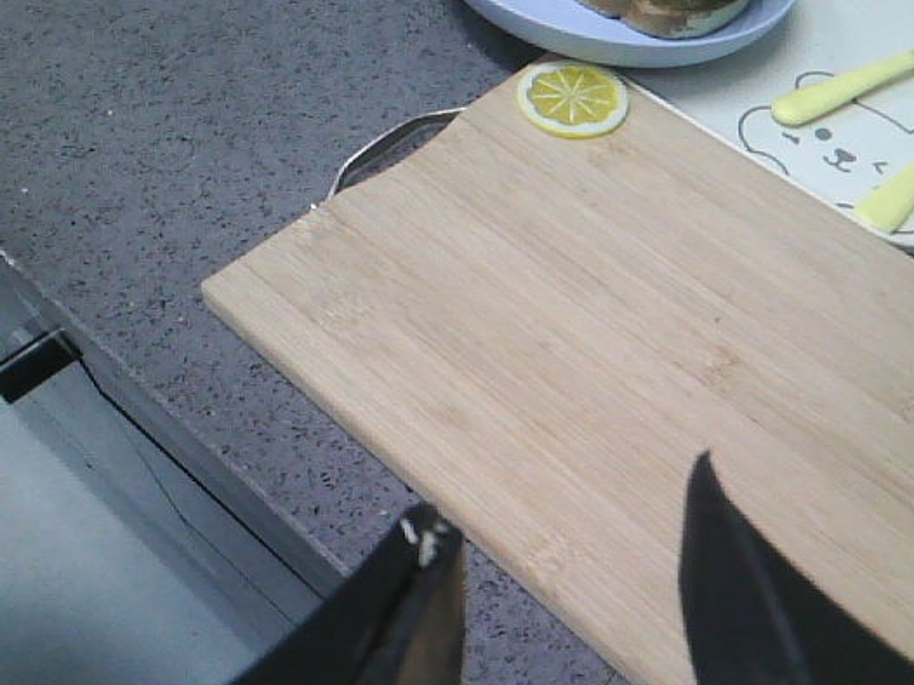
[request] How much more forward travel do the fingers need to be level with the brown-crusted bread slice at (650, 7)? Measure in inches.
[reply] The brown-crusted bread slice at (650, 7) lies ahead of the gripper tips, along the gripper axis, by 16.0 in.
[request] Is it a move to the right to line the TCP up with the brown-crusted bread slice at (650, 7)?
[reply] Yep
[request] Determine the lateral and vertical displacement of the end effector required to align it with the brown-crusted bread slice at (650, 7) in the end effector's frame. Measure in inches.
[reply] The in-plane displacement from the gripper axis to the brown-crusted bread slice at (650, 7) amounts to 1.9 in to the right and 2.7 in up.
